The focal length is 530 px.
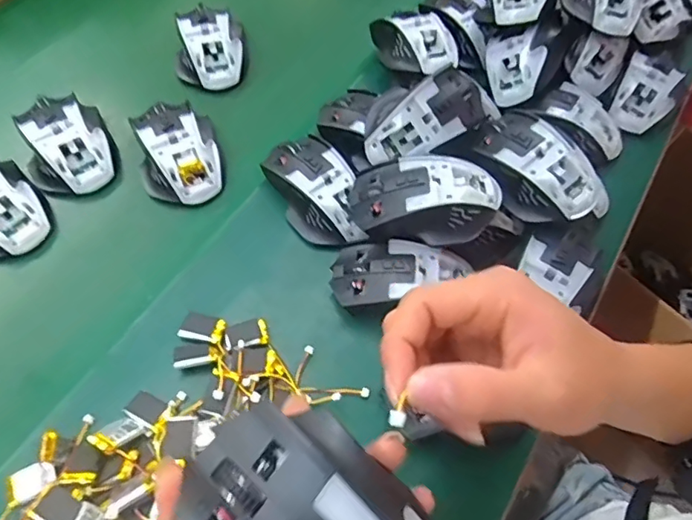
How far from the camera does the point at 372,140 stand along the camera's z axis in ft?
1.49

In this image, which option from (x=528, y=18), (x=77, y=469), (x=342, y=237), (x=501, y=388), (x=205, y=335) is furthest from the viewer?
(x=528, y=18)

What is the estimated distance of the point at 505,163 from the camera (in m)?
0.43

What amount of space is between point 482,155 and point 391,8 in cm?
65.7

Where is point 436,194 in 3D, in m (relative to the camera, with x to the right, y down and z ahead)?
(0.067, -0.049, 0.396)

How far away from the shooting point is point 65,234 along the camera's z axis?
459 millimetres

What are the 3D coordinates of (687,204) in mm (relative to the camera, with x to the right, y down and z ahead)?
(718, -117, 1116)

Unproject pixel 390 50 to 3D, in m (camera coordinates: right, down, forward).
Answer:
(0.045, -0.209, 0.532)

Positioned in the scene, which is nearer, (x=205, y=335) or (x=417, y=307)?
(x=417, y=307)

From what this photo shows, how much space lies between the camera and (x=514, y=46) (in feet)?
1.69

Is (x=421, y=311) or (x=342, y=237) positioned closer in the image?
(x=421, y=311)

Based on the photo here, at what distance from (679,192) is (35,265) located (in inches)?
45.77

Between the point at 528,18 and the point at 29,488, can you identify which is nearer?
the point at 29,488

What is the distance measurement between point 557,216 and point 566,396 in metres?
0.24

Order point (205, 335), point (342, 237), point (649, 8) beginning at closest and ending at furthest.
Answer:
point (205, 335), point (342, 237), point (649, 8)

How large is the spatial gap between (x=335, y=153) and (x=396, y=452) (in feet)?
0.98

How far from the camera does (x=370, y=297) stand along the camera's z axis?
0.40 meters

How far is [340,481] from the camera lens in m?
0.19

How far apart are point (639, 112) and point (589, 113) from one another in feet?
0.24

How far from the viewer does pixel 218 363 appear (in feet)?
1.26

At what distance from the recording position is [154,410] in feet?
1.23

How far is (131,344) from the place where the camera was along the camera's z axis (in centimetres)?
42.7

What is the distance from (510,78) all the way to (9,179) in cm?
46.1
